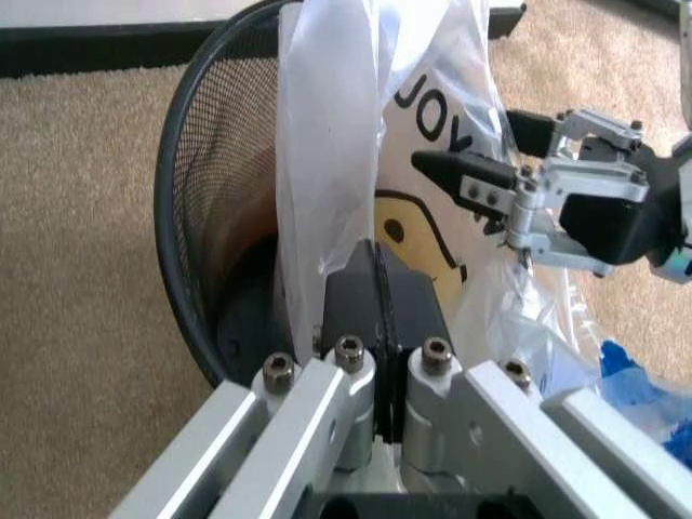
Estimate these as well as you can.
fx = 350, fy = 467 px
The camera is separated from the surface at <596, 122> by 227 mm.
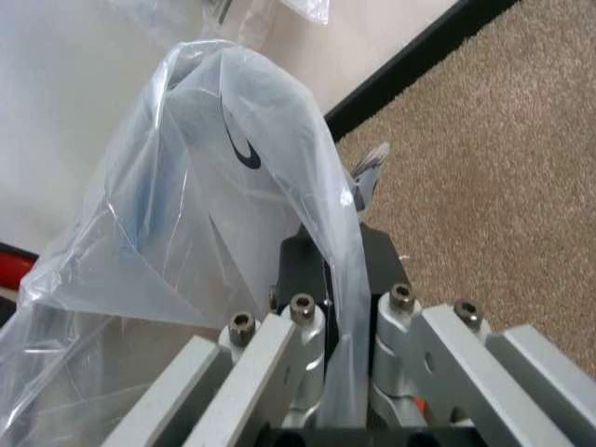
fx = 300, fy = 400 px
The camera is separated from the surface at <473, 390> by 61 mm.
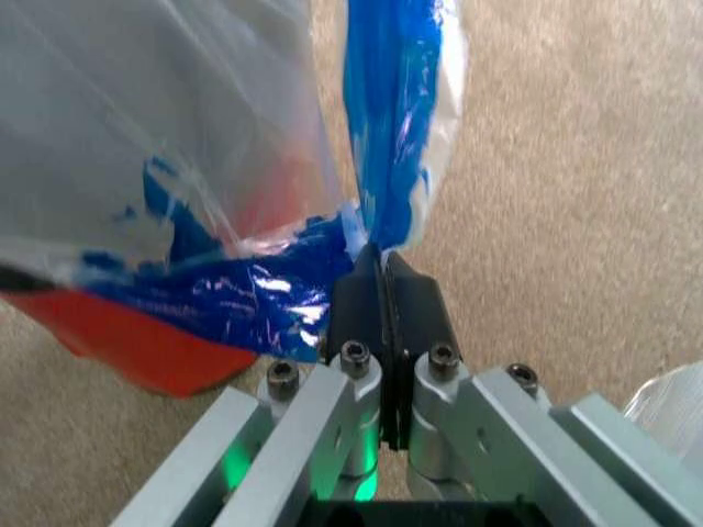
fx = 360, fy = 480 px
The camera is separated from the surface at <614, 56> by 461 mm.
